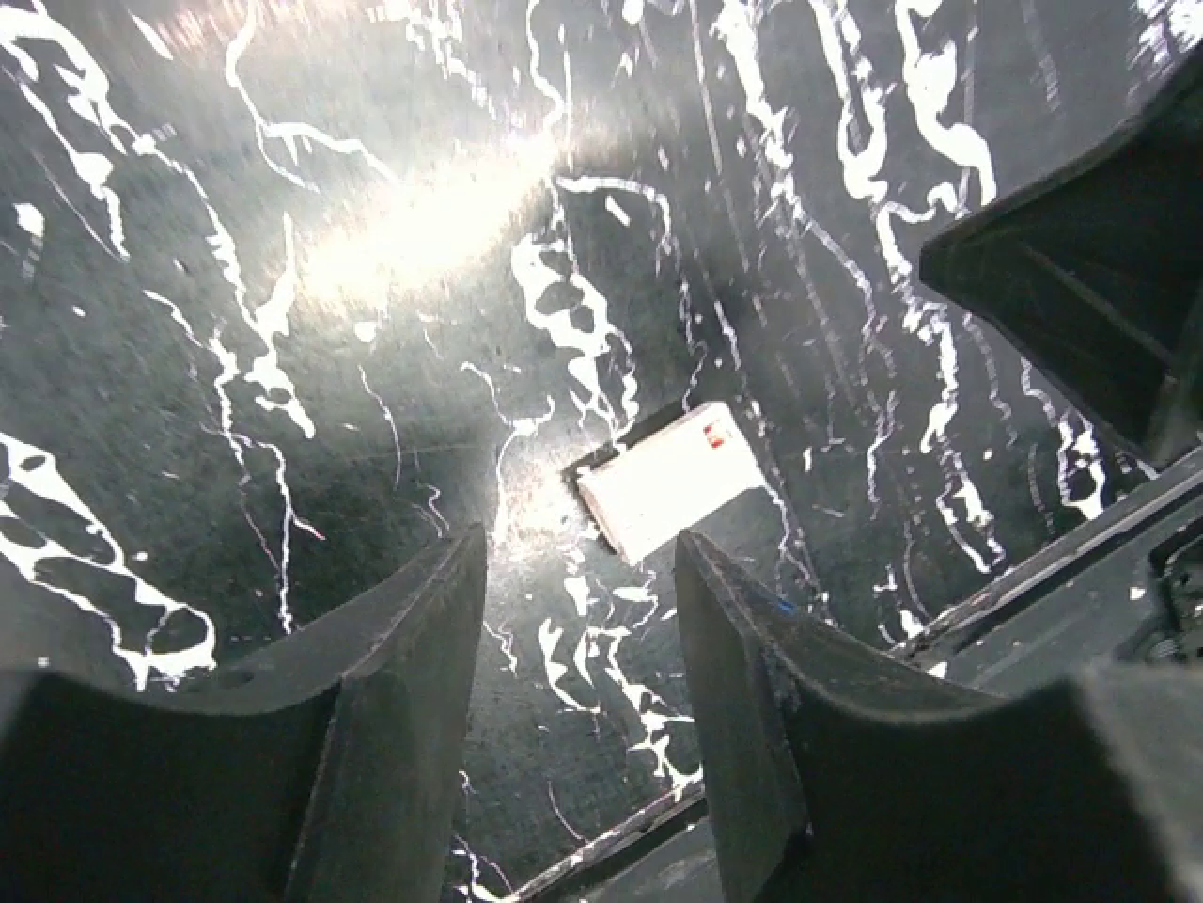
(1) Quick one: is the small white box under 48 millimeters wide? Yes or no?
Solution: yes
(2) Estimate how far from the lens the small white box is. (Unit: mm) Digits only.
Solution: 240
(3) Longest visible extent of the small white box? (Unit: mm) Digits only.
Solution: 56
